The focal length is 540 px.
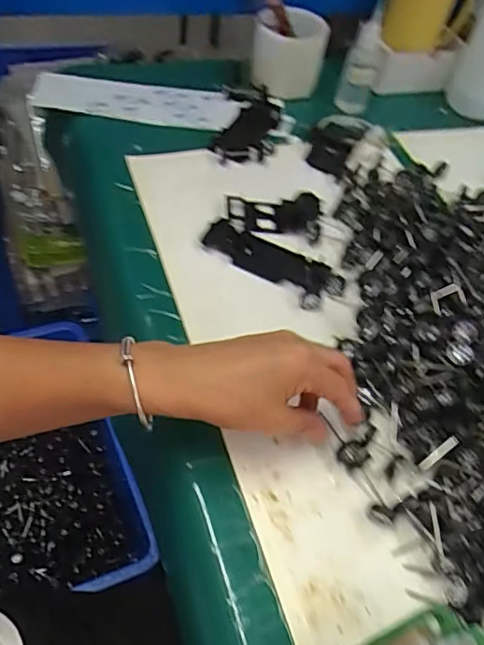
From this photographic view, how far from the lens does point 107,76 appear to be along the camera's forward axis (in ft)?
2.340

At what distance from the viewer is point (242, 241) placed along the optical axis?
0.538 metres

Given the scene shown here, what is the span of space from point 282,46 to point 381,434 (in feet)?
1.611

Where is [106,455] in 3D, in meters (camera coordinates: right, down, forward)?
(-0.289, 0.286, 1.127)

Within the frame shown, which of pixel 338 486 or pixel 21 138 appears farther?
pixel 21 138

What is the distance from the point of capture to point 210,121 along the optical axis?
65.9 centimetres

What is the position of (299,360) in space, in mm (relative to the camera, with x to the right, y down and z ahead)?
(36, 25, 344)

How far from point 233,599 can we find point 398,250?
0.352 m

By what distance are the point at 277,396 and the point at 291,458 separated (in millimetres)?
77

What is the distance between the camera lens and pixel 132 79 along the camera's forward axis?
701 millimetres

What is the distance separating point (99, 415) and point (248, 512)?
0.122 meters

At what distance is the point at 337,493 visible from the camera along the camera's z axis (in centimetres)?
38.9

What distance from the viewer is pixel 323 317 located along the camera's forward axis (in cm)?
49.4

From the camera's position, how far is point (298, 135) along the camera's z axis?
669 mm

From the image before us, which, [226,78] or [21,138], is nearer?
[226,78]

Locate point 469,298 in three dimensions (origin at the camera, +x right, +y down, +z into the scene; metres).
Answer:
(0.194, -0.019, 0.470)

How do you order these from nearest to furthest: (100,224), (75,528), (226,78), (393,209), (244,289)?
(244,289) → (393,209) → (226,78) → (100,224) → (75,528)

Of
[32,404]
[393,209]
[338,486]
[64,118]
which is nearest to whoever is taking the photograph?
[32,404]

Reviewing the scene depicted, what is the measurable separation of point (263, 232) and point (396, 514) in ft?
0.993

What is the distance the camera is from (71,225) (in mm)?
871

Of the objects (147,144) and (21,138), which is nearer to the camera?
(147,144)

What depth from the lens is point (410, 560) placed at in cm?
35.9

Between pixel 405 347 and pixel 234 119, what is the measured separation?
377 mm
